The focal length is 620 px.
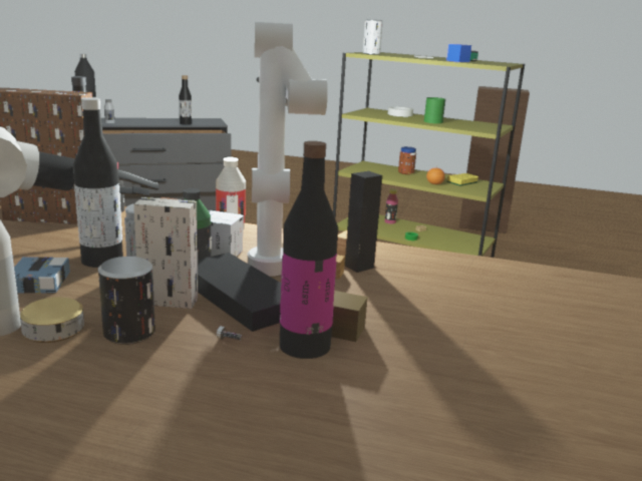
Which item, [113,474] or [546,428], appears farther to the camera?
[546,428]

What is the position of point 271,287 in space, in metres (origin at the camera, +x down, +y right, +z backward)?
(0.077, -0.082, -1.020)

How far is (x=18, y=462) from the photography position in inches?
25.71

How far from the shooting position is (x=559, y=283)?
46.78 inches

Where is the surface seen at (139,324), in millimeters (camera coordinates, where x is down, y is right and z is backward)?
(119, -258, -883)

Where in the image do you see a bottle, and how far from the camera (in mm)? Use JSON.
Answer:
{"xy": [96, 191], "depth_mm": 1092}

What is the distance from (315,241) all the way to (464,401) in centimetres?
28.4

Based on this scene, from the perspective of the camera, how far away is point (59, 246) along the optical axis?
1231mm

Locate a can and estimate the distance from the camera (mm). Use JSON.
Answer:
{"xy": [126, 300], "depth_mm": 862}

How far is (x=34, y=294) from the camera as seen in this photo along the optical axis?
1025mm

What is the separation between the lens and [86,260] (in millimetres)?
1139

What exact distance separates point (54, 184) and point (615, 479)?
39.67 inches

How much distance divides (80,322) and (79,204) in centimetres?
28.0

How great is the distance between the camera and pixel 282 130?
110.1 centimetres

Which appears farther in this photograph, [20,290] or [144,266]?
[20,290]

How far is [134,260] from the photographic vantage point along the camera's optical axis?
2.956 ft

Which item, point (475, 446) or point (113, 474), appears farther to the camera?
point (475, 446)

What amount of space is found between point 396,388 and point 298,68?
57.8 centimetres

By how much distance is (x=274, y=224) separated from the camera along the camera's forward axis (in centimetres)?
112.1
